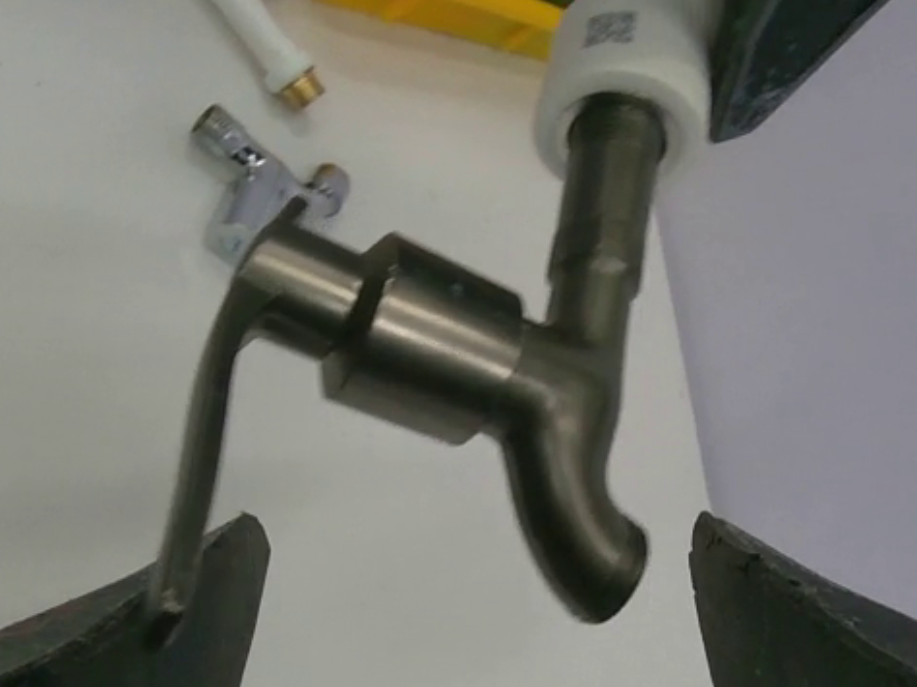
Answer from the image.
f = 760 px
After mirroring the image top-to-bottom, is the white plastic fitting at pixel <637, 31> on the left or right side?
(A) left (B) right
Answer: (B)
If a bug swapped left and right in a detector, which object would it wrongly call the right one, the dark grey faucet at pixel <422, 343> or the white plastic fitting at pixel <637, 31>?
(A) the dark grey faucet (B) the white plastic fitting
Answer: (A)
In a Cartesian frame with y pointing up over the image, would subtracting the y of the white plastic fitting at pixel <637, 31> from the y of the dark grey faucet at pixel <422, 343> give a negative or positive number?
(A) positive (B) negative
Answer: (B)
